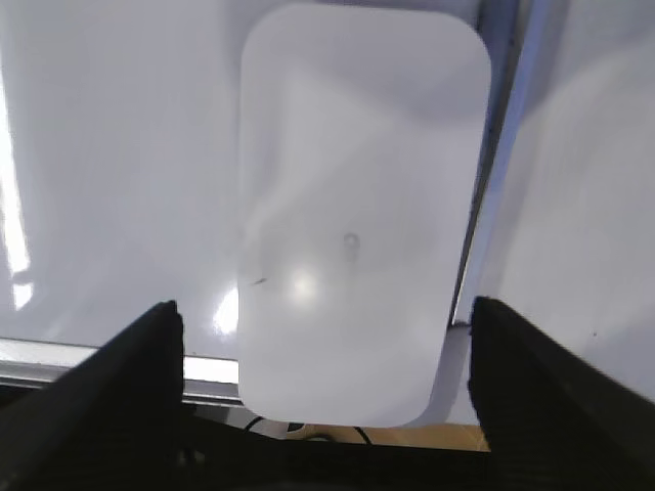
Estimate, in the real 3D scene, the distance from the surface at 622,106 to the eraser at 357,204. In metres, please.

0.100 meters

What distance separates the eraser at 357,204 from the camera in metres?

0.134 meters

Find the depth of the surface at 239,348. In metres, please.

0.153 meters

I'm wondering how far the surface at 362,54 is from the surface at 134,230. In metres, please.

0.106 meters

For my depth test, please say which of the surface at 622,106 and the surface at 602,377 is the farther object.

the surface at 622,106

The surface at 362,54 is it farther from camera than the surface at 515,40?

no

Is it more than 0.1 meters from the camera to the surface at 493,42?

yes

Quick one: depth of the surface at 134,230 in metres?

0.181 meters

